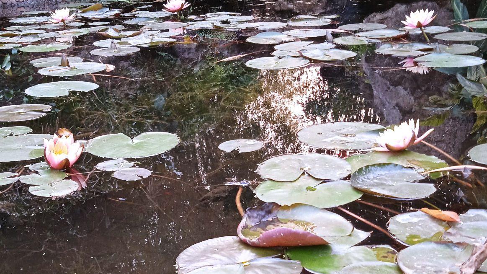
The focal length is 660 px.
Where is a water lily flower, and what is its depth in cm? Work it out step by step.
Pixel: (400, 137)
Edges: (373, 147), (431, 128)
Apparent span = √((431 − 373)² + (147 − 128)²) = 61 px
True span ≈ 10.7 cm
Distance from the camera = focal length × true span ÷ apparent span = 660 × 10.7 ÷ 61 = 115.8 cm
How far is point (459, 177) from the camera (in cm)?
112.8
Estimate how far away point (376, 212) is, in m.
1.04
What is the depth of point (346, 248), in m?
0.93
